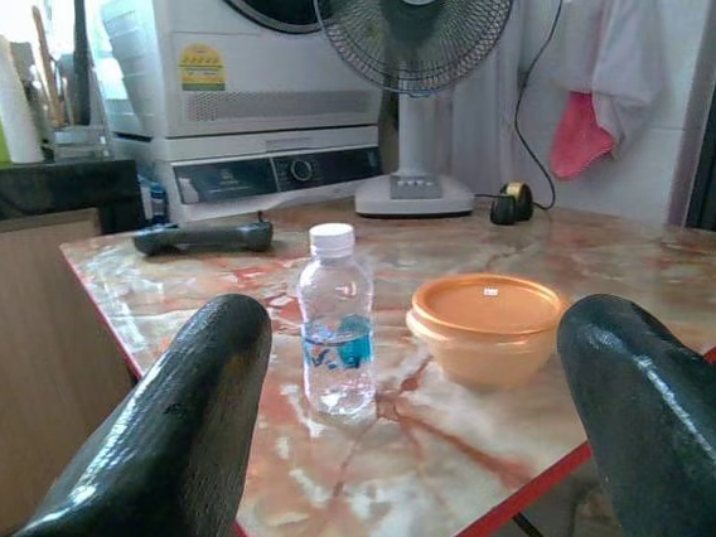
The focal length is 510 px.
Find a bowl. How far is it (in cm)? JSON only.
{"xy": [487, 352], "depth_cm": 36.7}
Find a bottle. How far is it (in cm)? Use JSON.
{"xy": [335, 289], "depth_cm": 33.8}
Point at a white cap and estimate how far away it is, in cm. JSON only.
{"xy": [333, 238], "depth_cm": 33.2}
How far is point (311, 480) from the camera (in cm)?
30.6
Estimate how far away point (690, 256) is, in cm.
71.7
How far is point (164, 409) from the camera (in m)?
0.065
